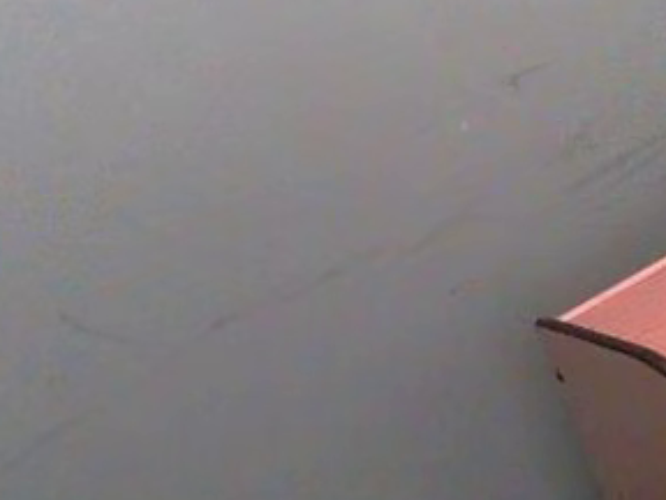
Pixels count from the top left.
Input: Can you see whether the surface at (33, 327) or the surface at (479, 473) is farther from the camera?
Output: the surface at (479, 473)
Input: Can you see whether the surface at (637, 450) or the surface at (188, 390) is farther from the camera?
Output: the surface at (188, 390)
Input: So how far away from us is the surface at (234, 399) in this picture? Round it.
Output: about 46 centimeters
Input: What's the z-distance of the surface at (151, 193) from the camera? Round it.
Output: about 43 centimeters
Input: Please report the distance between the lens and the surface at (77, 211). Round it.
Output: about 43 centimeters
